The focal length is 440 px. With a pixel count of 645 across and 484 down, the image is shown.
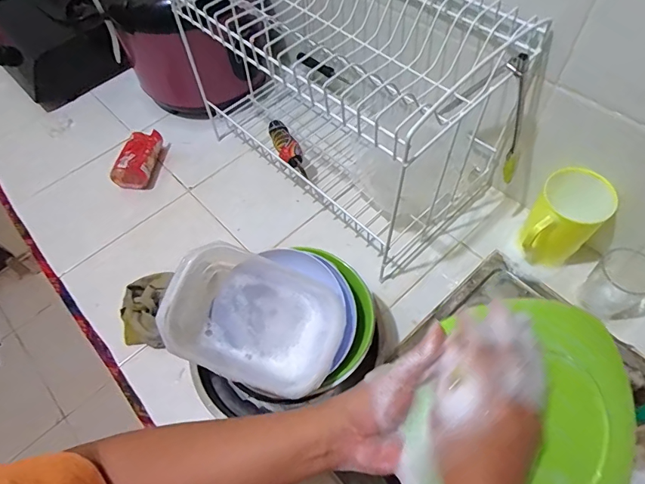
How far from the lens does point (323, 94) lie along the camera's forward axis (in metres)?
0.878

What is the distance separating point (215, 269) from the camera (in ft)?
1.697

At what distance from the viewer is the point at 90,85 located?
895 millimetres

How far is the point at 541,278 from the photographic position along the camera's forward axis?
642 millimetres

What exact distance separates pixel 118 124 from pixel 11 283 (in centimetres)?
100.7

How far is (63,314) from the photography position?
144.7cm

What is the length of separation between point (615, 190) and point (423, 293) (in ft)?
0.931

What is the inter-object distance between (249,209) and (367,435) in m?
0.478

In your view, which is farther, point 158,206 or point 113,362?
point 158,206

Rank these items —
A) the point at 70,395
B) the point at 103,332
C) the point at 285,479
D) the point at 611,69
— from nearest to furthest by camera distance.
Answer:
the point at 285,479
the point at 611,69
the point at 103,332
the point at 70,395

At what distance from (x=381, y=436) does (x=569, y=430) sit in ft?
0.540

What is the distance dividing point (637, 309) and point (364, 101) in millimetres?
525

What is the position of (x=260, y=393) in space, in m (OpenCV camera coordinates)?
(-0.064, 0.158, 0.457)

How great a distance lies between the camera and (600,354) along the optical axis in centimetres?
38.9

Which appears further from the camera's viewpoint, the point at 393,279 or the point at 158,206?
the point at 158,206

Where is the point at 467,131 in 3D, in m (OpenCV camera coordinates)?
(0.221, -0.167, 0.665)

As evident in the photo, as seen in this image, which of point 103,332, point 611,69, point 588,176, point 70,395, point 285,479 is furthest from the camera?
point 70,395

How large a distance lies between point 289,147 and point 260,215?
0.125 m

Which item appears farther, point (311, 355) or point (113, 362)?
point (113, 362)

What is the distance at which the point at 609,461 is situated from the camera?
383 millimetres

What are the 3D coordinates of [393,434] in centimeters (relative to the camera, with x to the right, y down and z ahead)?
(5.7, 15.3, 34.9)

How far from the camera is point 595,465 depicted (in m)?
0.378

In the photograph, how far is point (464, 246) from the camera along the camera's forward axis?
0.679 metres
